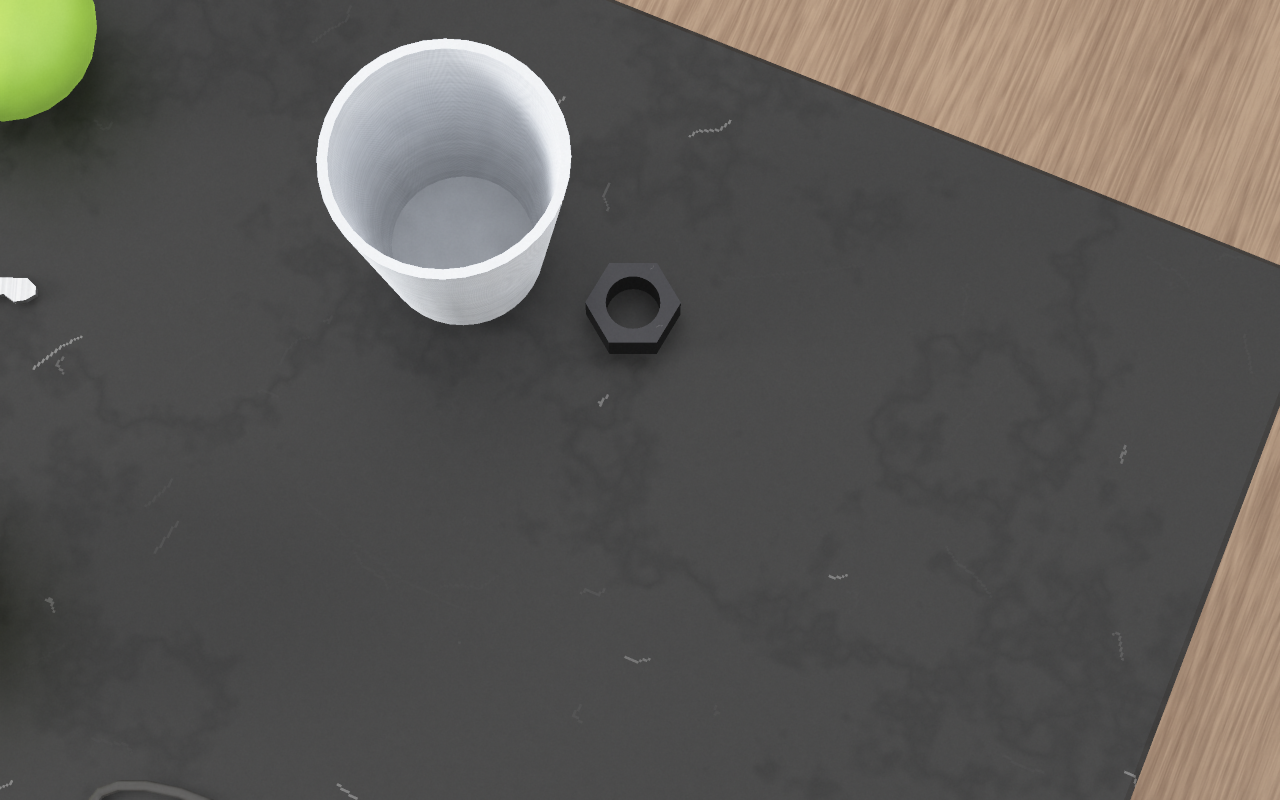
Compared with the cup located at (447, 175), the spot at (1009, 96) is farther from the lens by 32.0 inches.
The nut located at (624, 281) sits 32.1 inches from the camera.
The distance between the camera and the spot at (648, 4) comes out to 65.2 inches.
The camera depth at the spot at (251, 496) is 31.8 inches.
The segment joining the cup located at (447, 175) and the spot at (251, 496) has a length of 4.7 inches.
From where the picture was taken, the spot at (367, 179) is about 31.0 inches away.
